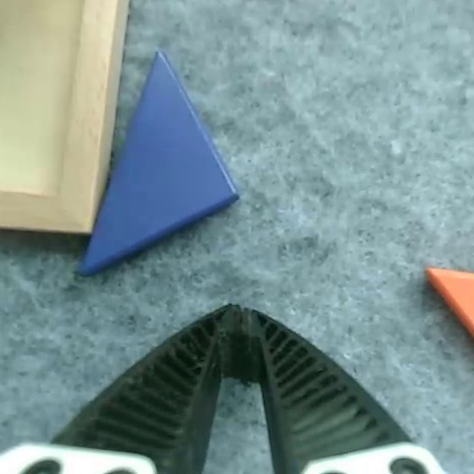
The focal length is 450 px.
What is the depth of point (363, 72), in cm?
13.7
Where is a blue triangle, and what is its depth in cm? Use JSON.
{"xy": [160, 172], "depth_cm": 12.3}
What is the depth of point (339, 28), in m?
0.14
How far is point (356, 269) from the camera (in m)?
0.13
